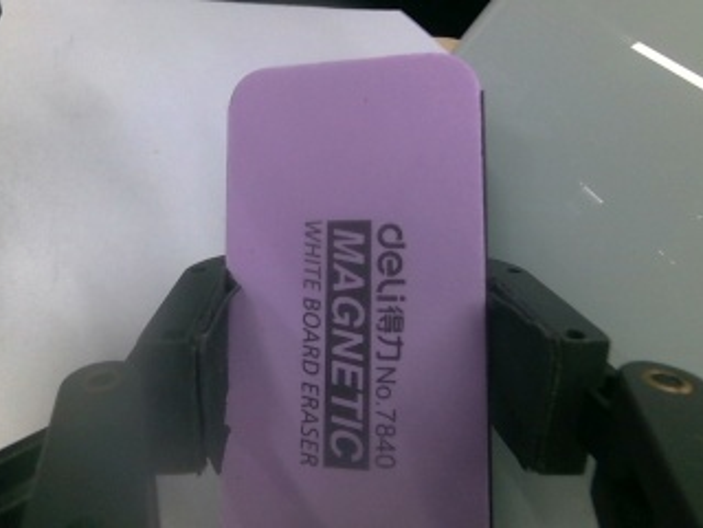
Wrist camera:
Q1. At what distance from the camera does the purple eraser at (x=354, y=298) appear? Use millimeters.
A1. 78

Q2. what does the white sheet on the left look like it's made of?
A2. paper

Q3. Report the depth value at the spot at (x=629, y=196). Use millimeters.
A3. 109

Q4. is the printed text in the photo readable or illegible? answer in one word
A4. readable

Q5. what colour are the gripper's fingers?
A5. black or dark grey

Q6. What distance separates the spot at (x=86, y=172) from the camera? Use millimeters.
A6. 208

